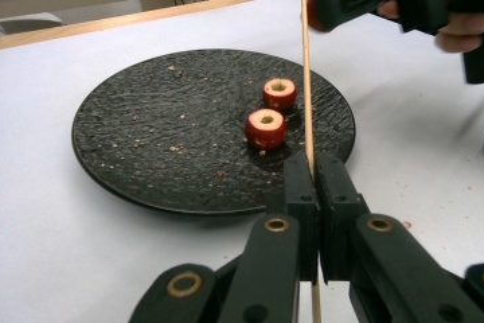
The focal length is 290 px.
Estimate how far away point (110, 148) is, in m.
0.191
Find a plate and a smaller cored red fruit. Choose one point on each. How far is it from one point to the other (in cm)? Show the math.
Plate: at (163, 150), depth ~ 20.5 cm
Smaller cored red fruit: at (265, 124), depth ~ 21.0 cm
Offset in the image plane ~ 7.4 cm
Depth offset = 21.0 - 20.5 = 0.5 cm
Straight-line distance = sqrt(offset in the image plane**2 + depth offset**2) = sqrt(7.4**2 + 0.5**2) = 7.4 cm
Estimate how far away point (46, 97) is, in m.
0.255
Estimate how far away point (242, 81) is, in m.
0.281
